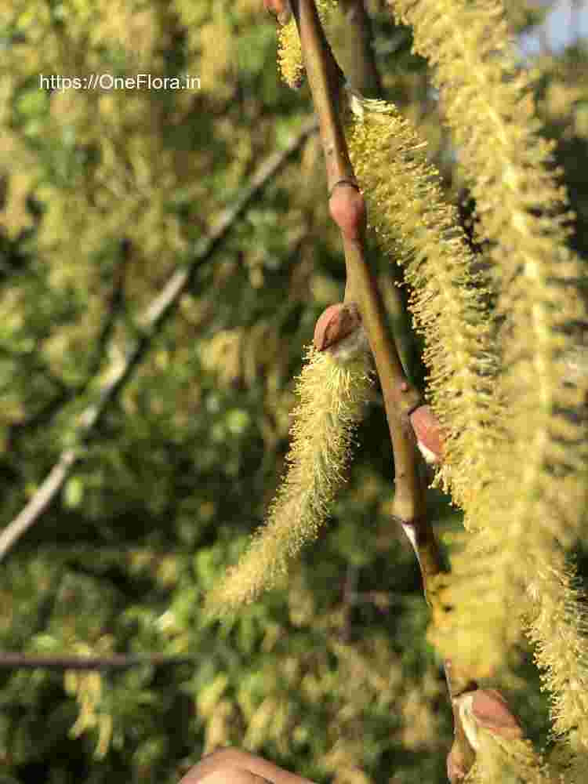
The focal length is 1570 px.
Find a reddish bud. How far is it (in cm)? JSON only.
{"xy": [427, 433], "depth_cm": 18.4}
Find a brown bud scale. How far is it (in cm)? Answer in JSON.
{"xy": [335, 324], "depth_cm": 19.2}
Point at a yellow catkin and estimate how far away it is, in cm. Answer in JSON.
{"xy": [432, 284], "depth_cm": 18.9}
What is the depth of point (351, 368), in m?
0.198
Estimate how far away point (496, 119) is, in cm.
16.3
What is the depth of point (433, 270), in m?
0.190
